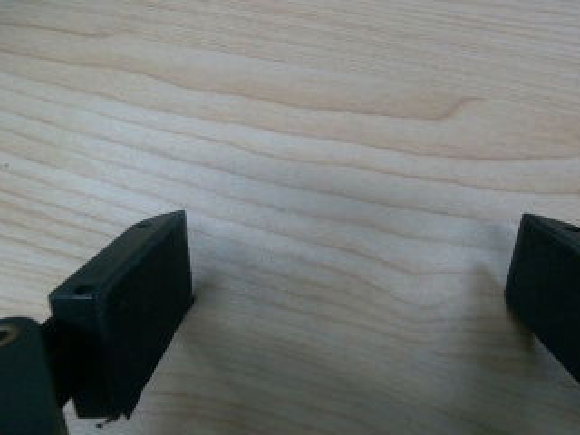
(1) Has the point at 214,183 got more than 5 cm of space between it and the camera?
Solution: Yep
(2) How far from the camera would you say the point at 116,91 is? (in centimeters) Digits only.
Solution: 13.7
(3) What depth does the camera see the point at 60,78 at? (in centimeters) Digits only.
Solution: 14.1
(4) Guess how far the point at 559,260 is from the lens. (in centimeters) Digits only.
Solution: 7.1
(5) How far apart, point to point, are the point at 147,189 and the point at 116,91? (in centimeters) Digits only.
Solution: 4.3
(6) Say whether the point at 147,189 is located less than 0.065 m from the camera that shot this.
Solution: Nope
